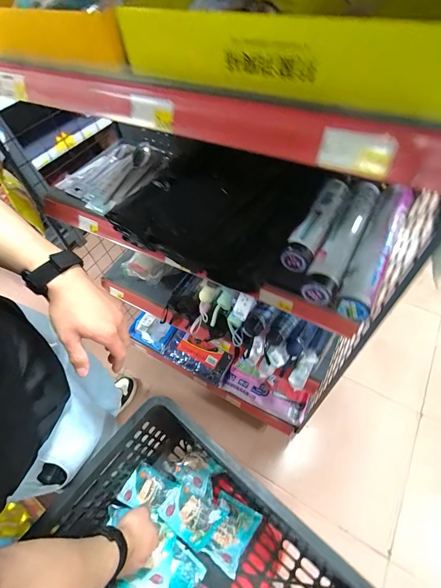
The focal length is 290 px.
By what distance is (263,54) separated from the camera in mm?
253

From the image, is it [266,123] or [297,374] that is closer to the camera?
[266,123]

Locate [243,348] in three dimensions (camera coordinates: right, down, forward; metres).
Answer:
(0.059, 0.142, 0.758)

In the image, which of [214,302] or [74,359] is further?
[214,302]

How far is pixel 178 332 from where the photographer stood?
3.845 ft

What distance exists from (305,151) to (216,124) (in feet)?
0.324

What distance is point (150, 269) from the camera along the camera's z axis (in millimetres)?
886

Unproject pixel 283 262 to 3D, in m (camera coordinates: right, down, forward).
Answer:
(0.106, -0.052, 0.488)

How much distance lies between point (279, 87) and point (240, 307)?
47.5 centimetres

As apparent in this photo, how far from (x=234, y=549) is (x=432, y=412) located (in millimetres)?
994

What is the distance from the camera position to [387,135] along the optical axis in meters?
0.237

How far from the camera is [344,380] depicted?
116.1 centimetres

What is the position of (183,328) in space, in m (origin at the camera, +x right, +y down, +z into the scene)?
(-0.105, 0.099, 0.834)

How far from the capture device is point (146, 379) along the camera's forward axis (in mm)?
1328

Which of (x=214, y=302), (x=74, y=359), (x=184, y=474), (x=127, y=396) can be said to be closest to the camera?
(x=74, y=359)

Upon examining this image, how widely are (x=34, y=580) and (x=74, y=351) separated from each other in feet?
0.704

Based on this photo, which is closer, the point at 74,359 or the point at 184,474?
the point at 74,359

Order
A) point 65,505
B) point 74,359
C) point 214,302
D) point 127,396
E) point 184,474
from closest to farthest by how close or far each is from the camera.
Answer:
1. point 74,359
2. point 65,505
3. point 184,474
4. point 214,302
5. point 127,396

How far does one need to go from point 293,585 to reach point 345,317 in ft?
1.775

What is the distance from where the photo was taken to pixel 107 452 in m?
0.492

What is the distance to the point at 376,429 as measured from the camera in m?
1.073

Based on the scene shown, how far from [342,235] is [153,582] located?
713 mm

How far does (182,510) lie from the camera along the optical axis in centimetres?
57.3
